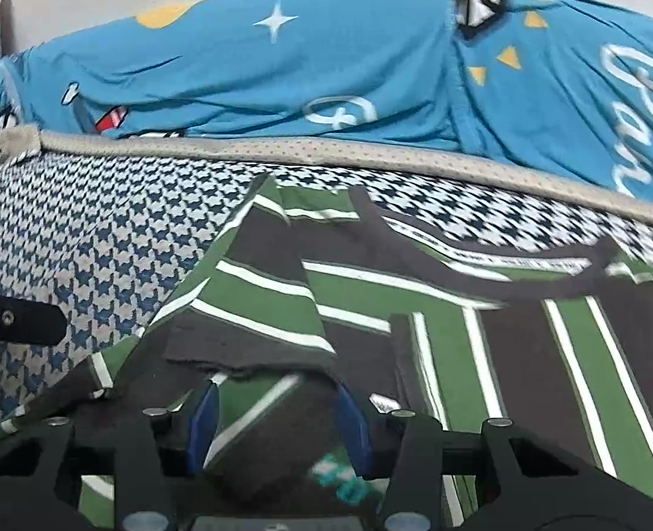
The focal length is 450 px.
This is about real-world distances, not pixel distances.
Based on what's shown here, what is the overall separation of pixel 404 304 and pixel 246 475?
0.395ft

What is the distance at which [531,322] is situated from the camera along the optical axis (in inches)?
8.47

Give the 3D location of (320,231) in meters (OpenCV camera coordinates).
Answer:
(-0.004, -0.022, 0.288)

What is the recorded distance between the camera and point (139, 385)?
20.0cm

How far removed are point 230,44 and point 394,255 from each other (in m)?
0.322

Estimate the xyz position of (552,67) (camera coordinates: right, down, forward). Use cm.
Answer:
(19.4, -16.7, 31.7)

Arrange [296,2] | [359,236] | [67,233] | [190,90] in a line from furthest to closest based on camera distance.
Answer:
[190,90] → [296,2] → [67,233] → [359,236]

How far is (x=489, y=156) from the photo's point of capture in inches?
14.25

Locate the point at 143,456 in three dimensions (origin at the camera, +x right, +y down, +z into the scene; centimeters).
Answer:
(-3.2, 3.4, 7.0)

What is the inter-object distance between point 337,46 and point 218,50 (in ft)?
0.464

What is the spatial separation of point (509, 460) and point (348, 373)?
135mm

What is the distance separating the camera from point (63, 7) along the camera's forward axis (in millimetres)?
577

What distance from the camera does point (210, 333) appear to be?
0.714 ft

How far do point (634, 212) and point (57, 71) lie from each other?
2.432 ft

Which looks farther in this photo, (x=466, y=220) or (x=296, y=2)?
(x=296, y=2)

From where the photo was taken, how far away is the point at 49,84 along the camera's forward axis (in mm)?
553

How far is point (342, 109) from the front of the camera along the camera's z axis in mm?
406

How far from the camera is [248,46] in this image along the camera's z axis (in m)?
0.427

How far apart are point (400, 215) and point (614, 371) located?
0.171 metres

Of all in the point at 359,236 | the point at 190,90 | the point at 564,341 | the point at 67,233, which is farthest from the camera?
the point at 190,90

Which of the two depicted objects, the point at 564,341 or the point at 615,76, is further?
the point at 615,76

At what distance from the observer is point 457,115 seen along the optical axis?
363 mm

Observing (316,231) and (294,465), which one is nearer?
(294,465)
